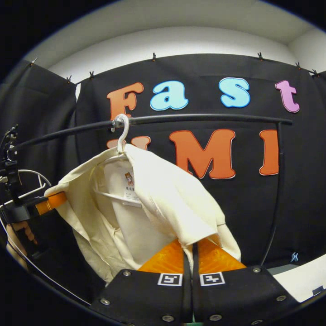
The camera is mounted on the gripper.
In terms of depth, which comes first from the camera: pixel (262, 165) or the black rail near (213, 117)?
black rail near (213, 117)
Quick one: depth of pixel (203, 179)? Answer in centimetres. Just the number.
82.4
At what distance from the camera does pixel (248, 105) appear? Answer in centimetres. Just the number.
72.2
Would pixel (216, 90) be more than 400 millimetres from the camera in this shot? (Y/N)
Y
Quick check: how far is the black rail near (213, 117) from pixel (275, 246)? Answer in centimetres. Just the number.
126.3
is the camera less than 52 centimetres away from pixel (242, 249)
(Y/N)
N
